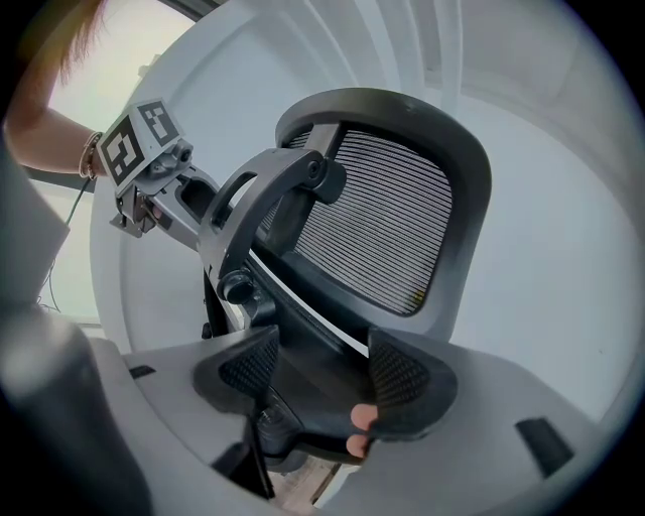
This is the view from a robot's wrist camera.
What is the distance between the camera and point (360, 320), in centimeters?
9.5 centimetres
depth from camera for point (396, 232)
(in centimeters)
10.7 centimetres
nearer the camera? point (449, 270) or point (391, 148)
Point (449, 270)
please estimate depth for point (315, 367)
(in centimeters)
8.8 centimetres
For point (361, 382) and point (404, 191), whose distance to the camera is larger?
Point (404, 191)
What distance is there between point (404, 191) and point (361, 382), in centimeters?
13.6 centimetres
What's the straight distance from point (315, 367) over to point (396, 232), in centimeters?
11.1 centimetres
